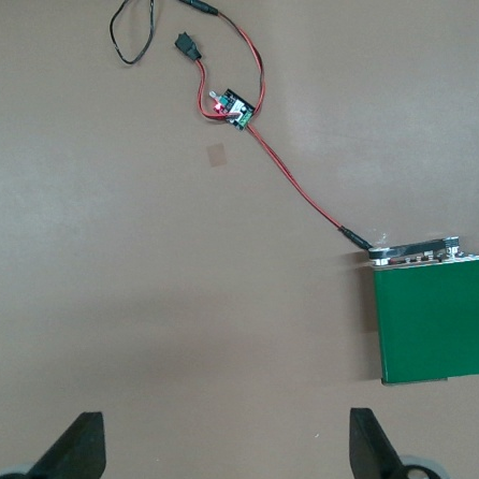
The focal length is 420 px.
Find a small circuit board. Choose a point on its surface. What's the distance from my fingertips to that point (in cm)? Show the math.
Where the fingertips would meet: pixel (229, 419), depth ~ 16.4 cm
Small circuit board: pixel (229, 102), depth ~ 56.3 cm
Forward = object depth - fingertip depth = 56.3 - 16.4 = 39.9 cm
Right of the fingertips ~ -2.6 cm
Down from the fingertips ~ -27.9 cm
Straight-line distance = sqrt(forward**2 + right**2 + down**2) = sqrt(39.9**2 + (-2.6)**2 + (-27.9)**2) = 48.8 cm
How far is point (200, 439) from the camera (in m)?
0.63
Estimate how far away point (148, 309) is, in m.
0.61
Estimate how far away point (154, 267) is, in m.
0.60
